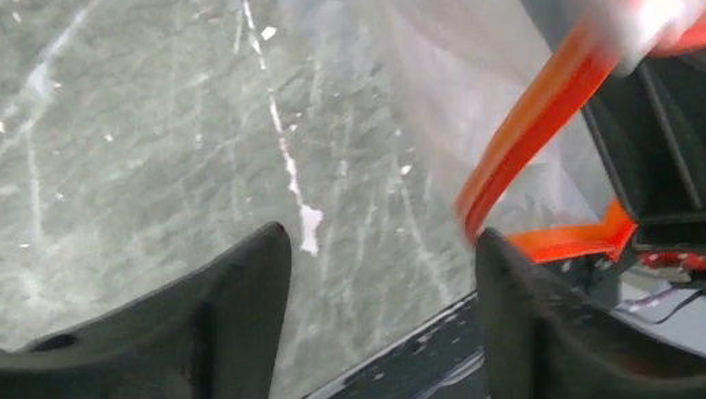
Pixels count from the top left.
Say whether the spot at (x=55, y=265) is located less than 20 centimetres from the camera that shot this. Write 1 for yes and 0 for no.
0
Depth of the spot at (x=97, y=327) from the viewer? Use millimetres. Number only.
87
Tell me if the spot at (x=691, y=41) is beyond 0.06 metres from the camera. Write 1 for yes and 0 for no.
1
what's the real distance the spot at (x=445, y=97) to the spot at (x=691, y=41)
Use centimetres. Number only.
28.8
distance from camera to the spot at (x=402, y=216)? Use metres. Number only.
0.440
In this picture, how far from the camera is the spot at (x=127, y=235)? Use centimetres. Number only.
34.2
